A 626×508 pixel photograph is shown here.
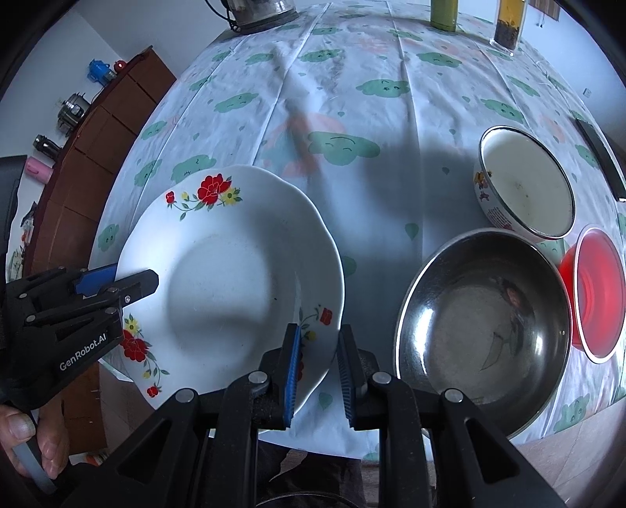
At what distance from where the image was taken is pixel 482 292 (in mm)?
133

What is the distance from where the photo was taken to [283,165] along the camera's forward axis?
221 mm

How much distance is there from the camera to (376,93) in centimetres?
22.3

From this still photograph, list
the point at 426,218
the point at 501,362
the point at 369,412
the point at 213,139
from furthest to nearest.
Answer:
the point at 213,139, the point at 426,218, the point at 501,362, the point at 369,412

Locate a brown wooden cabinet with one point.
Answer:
[99,129]

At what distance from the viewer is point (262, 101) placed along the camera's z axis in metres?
0.257

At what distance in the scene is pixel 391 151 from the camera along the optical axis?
0.658ft

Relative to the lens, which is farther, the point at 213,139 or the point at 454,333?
the point at 213,139

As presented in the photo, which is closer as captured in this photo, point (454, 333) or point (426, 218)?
point (454, 333)

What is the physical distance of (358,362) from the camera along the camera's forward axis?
0.291 ft

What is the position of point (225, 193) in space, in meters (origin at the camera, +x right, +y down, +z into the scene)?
(-0.064, -0.054, 0.155)

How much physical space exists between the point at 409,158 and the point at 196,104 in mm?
350

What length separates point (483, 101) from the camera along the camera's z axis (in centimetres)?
19.5

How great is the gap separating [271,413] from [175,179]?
0.299 metres

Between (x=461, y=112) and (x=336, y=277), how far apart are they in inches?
10.09

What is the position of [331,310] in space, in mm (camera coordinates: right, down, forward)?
(8, 21, 120)

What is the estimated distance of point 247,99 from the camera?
26.7 cm

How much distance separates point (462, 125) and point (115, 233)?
482mm
